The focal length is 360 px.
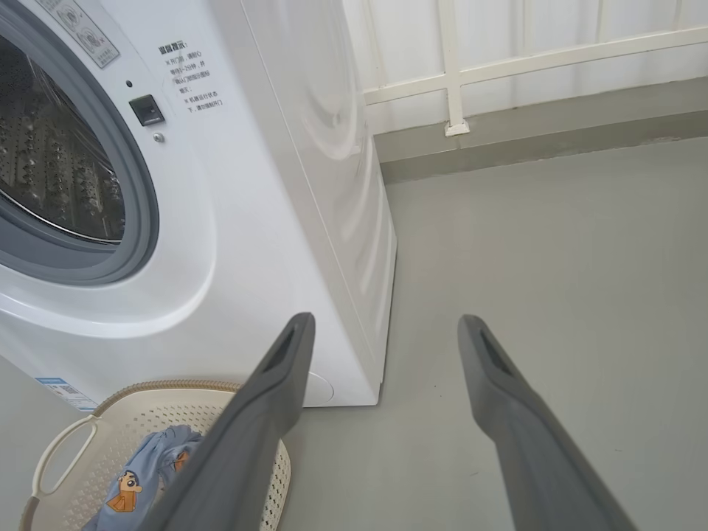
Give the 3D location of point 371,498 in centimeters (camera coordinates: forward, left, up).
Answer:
(45.5, -2.2, -29.1)

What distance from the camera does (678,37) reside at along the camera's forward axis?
0.824 m

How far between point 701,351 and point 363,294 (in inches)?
18.50

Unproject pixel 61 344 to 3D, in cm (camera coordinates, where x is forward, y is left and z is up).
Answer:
(54.4, 42.2, -11.5)

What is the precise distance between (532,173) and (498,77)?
0.309m

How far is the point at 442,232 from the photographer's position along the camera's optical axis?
0.852 metres

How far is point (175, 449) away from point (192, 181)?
0.348 m

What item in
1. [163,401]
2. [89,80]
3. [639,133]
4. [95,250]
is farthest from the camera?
[639,133]

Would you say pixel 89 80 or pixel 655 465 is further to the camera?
pixel 655 465

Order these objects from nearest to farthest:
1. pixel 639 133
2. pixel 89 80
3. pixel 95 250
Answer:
pixel 89 80 → pixel 95 250 → pixel 639 133

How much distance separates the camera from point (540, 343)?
0.552 meters

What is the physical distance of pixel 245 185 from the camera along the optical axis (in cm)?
32.5

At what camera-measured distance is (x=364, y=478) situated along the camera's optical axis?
0.477 metres

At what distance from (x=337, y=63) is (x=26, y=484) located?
0.839 metres

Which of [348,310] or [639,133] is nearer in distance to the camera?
[348,310]

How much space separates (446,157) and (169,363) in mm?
862

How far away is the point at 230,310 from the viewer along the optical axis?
0.439 meters

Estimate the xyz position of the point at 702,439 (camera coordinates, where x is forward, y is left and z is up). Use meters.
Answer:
(0.388, -0.403, -0.201)

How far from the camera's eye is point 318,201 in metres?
0.385

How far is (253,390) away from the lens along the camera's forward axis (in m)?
0.079

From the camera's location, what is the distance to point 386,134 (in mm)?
1238

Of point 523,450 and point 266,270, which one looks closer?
point 523,450

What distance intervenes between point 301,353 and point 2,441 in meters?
0.969
